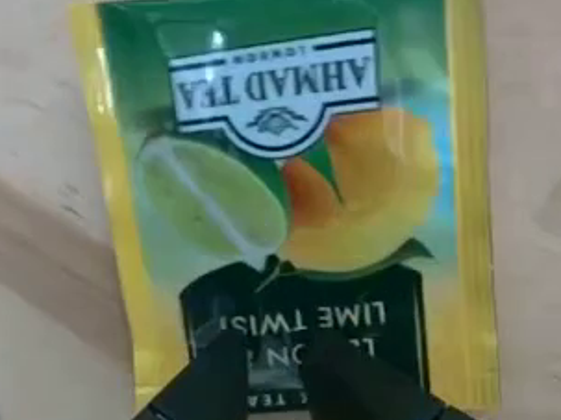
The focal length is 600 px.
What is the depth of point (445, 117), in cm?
9.8
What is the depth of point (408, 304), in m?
0.10
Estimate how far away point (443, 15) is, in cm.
9.6
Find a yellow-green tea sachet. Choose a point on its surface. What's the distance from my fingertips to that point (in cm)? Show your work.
Where the fingertips would meet: at (289, 362), depth ~ 10.9 cm
Yellow-green tea sachet: at (286, 93), depth ~ 10.0 cm
Forward = object depth - fingertip depth = 10.0 - 10.9 = -0.9 cm
Right of the fingertips ~ -0.1 cm
Down from the fingertips ~ -4.6 cm
Distance = sqrt(forward**2 + right**2 + down**2) = sqrt((-0.9)**2 + (-0.1)**2 + (-4.6)**2) = 4.7 cm
